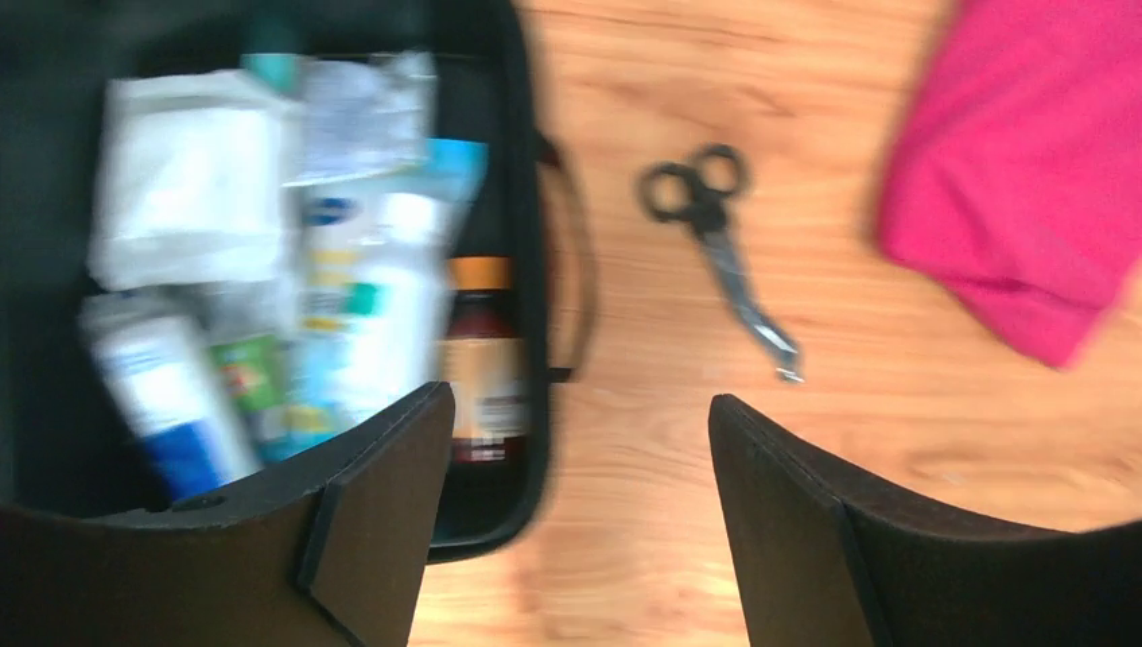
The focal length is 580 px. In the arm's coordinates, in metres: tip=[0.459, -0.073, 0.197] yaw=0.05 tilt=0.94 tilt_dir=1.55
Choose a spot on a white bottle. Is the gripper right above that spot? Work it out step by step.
White bottle: at (397, 302)
Where the gripper would land: (553, 381)
Error right in the image ~ -0.074 m
Error up in the image ~ 0.037 m
Image right, in the arm's axes = (cos(yaw), sin(yaw)) = (cos(0.05), sin(0.05)) = (0.999, 0.050)
Image up, in the arm's axes = (-sin(yaw), cos(yaw)) = (-0.050, 0.999)
Move = error right * image right + error up * image up = -0.074 * (0.999, 0.050) + 0.037 * (-0.050, 0.999) = (-0.076, 0.033) m
New position = tip + move = (0.459, -0.073) + (-0.076, 0.033) = (0.383, -0.040) m
Distance to move = sqrt((-0.076)**2 + 0.033**2) = 0.083 m
Lined up (within 0.02 m)? 0.083 >= 0.02, so no
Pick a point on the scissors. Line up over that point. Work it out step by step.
Scissors: at (703, 214)
Where the gripper would land: (553, 381)
Error right in the image ~ 0.085 m
Error up in the image ~ 0.097 m
Image right, in the arm's axes = (cos(yaw), sin(yaw)) = (cos(0.05), sin(0.05)) = (0.999, 0.050)
Image up, in the arm's axes = (-sin(yaw), cos(yaw)) = (-0.050, 0.999)
Move = error right * image right + error up * image up = 0.085 * (0.999, 0.050) + 0.097 * (-0.050, 0.999) = (0.080, 0.101) m
New position = tip + move = (0.459, -0.073) + (0.080, 0.101) = (0.539, 0.028) m
Distance to move = sqrt(0.080**2 + 0.101**2) = 0.129 m
Already lined up (within 0.02 m)? 0.129 >= 0.02, so no
